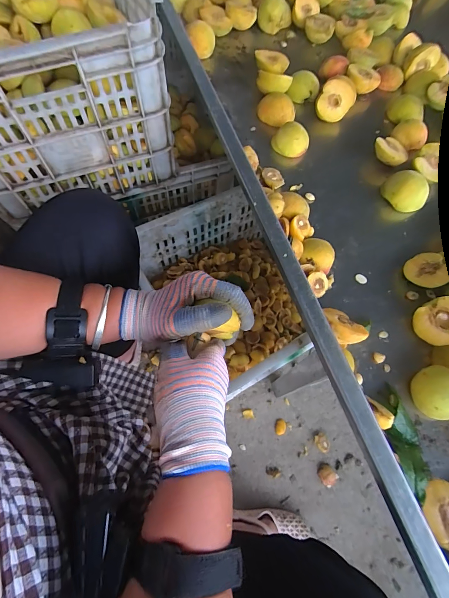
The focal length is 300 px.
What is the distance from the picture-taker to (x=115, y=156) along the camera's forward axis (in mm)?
542

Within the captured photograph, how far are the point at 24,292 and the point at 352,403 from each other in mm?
338

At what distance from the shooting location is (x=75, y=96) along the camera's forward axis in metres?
0.42

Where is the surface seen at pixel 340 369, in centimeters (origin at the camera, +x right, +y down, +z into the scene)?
(11.9, 7.2, 30.8)

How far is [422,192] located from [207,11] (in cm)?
57.2

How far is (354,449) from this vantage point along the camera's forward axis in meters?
0.70

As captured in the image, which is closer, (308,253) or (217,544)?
(217,544)

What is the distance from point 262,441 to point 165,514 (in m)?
0.55

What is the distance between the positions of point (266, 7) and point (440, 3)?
0.55m

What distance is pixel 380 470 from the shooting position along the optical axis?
27.5 centimetres

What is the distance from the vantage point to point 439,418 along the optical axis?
33.9cm

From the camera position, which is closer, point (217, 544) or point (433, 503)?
point (217, 544)

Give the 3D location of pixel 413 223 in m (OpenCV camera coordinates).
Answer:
(0.291, -0.116, 0.463)

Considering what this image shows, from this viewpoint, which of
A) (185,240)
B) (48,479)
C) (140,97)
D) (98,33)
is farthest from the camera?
(185,240)

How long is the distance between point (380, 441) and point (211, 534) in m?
0.18

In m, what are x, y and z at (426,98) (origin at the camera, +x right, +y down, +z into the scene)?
(0.372, -0.372, 0.556)

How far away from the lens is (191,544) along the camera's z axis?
0.19 m

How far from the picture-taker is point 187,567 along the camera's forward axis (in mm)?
188

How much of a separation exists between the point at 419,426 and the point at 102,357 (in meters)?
0.39

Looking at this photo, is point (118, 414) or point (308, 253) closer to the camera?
point (118, 414)

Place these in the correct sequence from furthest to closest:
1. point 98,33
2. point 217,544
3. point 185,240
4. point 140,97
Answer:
point 185,240 > point 140,97 > point 98,33 > point 217,544

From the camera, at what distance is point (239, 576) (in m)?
0.20

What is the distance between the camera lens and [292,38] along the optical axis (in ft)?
2.15
